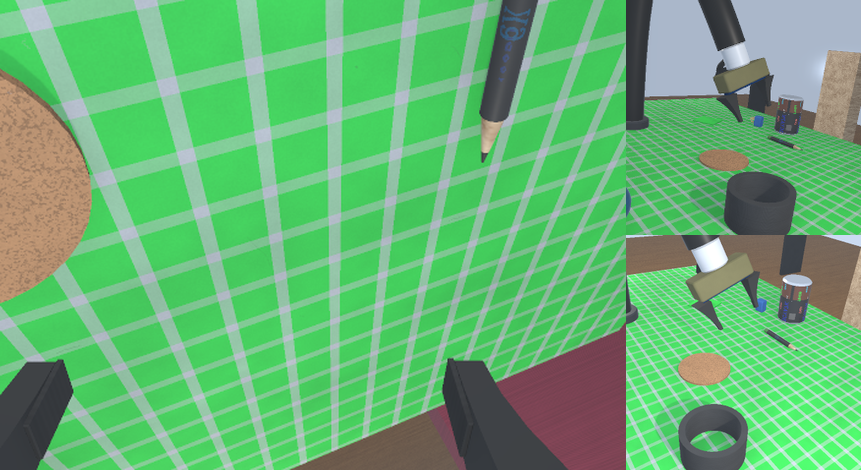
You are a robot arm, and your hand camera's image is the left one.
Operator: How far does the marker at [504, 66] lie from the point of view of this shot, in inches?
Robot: Approximately 8in.
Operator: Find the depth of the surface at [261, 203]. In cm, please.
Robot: Approximately 21cm.
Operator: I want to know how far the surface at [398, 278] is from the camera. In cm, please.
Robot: Approximately 29cm.
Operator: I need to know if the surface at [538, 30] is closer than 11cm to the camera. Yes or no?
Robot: No.
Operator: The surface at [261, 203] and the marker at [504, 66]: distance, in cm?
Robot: Approximately 10cm.
